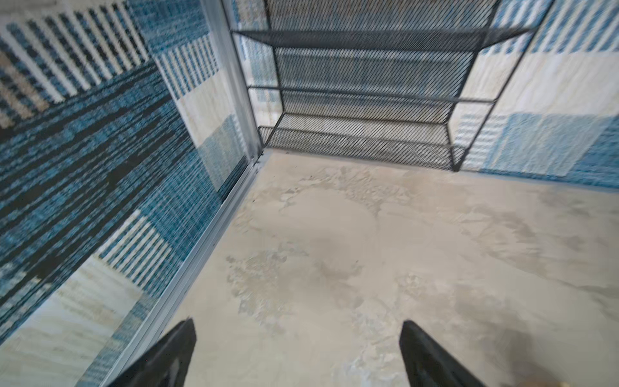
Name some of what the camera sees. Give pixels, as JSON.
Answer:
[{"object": "black mesh shelf", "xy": [368, 100]}]

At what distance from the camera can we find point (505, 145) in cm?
40.3

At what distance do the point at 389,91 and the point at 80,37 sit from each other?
1.437 feet

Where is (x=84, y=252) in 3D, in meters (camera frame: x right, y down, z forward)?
(-0.254, 0.074, 0.259)

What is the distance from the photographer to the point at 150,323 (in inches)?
12.84

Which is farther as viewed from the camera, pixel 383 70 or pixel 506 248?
pixel 383 70

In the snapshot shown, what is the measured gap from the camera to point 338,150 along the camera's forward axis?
49.4 centimetres

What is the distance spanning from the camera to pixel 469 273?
0.974 ft

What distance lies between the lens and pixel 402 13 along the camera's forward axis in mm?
334

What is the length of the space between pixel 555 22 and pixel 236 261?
0.550m

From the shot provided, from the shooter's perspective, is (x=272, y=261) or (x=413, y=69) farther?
(x=413, y=69)

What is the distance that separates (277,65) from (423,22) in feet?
0.817

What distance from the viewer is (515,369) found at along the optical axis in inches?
8.99

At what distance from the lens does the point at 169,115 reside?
34.2 centimetres

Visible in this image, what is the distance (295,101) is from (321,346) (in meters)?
0.404

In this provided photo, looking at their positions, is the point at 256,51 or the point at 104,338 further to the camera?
the point at 256,51

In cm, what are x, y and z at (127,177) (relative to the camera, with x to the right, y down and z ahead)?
(-23.0, -1.1, 29.4)

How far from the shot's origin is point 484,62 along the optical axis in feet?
1.115
